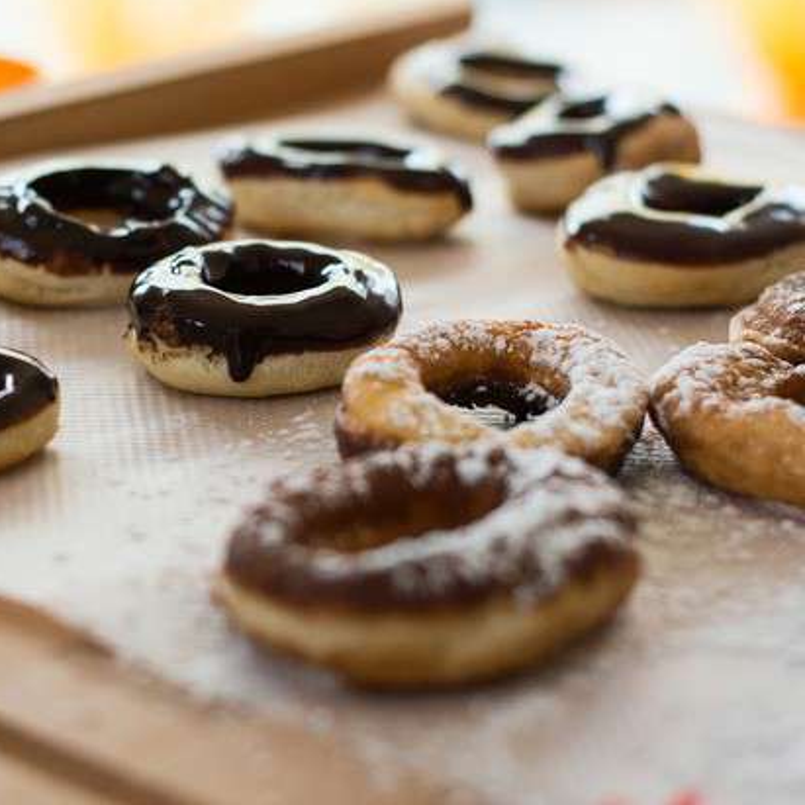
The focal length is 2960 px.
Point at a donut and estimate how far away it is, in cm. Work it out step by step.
Pixel: (431, 565)
Edge pixels: (216, 584), (631, 545)
Size in the image = sqrt((631 - 216)**2 + (584 - 545)**2) = 417 px
True size ~ 8.3 cm
Depth = focal length * true size / size in the image = 2960 * 8.3 / 417 = 58.9 cm
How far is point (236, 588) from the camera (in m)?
0.597
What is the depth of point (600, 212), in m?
0.840
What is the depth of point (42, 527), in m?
0.661
